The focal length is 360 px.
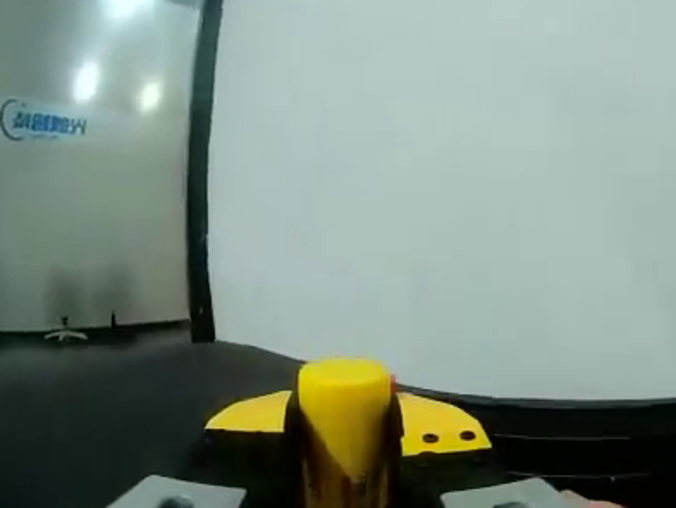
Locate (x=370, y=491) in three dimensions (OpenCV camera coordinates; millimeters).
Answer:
(10, 78, 101)

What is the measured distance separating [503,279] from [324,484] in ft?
1.26

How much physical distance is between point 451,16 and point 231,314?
75.3 centimetres

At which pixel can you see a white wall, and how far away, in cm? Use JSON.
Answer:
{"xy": [544, 109], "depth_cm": 36.5}

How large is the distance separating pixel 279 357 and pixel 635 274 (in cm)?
61.5

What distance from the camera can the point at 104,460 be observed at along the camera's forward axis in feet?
0.86

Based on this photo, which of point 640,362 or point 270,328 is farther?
point 270,328

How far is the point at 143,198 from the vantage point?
31.45 inches

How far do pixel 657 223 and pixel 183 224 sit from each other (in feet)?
3.15

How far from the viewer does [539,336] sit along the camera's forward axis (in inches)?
15.23

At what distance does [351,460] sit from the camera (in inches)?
3.93

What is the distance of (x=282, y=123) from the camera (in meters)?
0.68

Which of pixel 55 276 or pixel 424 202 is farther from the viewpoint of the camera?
pixel 55 276

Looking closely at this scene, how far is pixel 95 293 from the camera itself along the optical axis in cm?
70.3

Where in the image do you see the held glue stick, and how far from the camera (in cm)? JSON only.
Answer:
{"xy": [346, 496], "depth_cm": 9.9}

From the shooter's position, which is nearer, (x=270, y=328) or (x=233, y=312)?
(x=270, y=328)

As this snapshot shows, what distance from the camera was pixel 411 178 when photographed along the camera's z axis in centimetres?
50.0

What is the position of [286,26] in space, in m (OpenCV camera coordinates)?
(-0.118, -0.492, 0.679)

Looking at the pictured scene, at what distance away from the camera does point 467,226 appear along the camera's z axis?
1.469 feet
